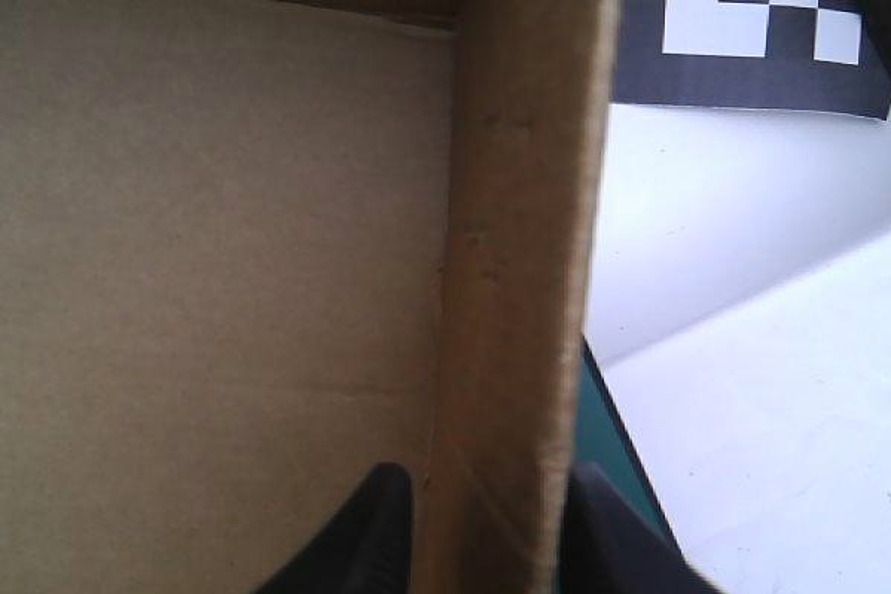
Relative to the jaws, the side-to-side position of the box at [295, 231] is 4.2 cm left.
Looking through the wrist camera, the vertical separation between the gripper's forward line and the box at [295, 231] is 3.3 cm up.
The range from the camera to the box at [295, 231] is 16.8 cm.
